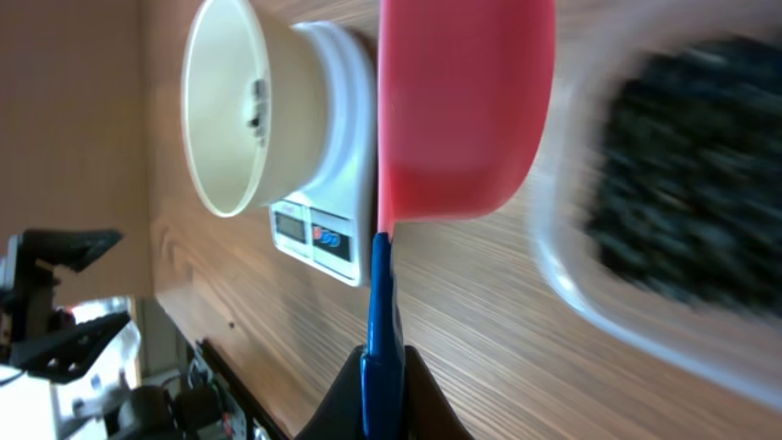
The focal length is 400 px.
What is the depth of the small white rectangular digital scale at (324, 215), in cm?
35.4
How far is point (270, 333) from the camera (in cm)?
51.7
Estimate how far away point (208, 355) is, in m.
0.680
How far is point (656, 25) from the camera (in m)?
0.124
